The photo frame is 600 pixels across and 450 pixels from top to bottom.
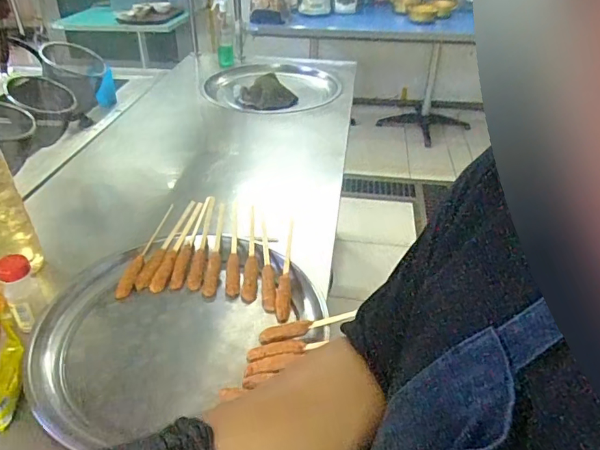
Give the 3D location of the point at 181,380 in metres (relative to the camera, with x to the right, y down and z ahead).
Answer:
(-0.172, 0.223, 0.669)

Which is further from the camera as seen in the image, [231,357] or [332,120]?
[332,120]

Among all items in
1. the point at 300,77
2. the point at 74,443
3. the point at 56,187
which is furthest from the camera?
the point at 300,77

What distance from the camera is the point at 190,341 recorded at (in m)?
0.732

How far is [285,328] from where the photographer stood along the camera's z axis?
72.7 cm

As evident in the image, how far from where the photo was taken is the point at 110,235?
1173mm

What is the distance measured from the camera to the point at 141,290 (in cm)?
80.8

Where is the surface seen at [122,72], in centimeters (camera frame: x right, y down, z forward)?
(-66.9, -57.5, 174.0)

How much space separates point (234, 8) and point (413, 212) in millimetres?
1415

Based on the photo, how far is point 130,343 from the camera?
713mm

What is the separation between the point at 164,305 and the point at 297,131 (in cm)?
90.7

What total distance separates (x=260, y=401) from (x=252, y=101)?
1363mm

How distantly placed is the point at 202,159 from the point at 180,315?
0.616 metres

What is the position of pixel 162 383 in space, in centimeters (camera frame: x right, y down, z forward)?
(-19.5, 22.5, 65.9)

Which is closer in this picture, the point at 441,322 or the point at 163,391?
the point at 441,322

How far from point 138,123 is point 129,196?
395 millimetres

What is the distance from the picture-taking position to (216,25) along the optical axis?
187.3cm

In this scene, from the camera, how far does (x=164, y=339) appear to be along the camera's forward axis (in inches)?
28.75

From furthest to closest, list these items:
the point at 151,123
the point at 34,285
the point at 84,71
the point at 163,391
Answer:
the point at 151,123, the point at 84,71, the point at 34,285, the point at 163,391

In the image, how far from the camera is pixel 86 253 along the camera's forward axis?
113.6cm

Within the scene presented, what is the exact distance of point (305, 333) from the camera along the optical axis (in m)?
0.712

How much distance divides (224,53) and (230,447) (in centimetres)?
188.3

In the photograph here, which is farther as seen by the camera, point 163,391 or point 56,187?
point 56,187
